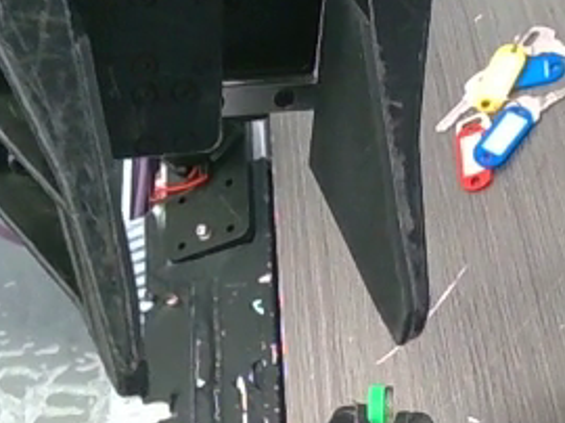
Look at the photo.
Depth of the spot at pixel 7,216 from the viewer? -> About 20.1 centimetres.
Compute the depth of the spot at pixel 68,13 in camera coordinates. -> About 16.5 centimetres.
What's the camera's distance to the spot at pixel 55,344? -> About 62.2 centimetres.
